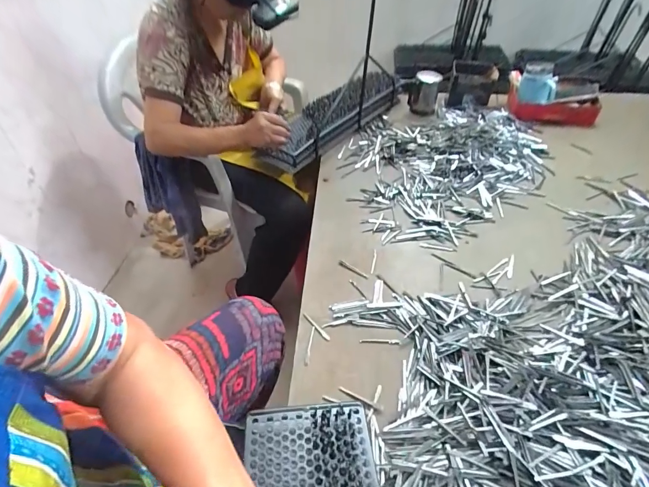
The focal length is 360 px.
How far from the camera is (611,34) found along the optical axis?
1.56m

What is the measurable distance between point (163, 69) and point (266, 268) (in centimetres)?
57.2

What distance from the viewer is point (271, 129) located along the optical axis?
2.567ft

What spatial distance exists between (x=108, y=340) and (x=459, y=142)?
0.96m

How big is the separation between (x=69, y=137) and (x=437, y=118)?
1.11 m

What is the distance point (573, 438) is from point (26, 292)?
60.3cm

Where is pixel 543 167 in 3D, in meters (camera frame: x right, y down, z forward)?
(0.582, -0.203, 0.959)

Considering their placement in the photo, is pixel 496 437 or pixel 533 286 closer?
pixel 496 437

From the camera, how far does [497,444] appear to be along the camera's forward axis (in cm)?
46.6

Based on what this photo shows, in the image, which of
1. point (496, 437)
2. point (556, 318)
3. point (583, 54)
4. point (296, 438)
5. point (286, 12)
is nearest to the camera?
point (296, 438)

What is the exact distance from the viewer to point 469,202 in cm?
85.7

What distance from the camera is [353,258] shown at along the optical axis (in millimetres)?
720

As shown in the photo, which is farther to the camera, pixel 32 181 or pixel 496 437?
pixel 32 181

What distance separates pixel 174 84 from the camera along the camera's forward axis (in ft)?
2.65

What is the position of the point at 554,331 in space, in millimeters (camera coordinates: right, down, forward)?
(384, 147, 604)

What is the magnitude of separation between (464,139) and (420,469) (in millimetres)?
844

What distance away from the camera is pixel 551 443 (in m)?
0.46

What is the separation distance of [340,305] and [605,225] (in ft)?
2.06

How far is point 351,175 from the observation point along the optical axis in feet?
3.05

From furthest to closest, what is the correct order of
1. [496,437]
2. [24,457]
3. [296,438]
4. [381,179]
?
[381,179], [496,437], [296,438], [24,457]

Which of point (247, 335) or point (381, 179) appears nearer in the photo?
point (247, 335)

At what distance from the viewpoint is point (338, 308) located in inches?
24.88

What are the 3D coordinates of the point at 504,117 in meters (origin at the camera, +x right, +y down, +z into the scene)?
(0.561, -0.394, 1.128)
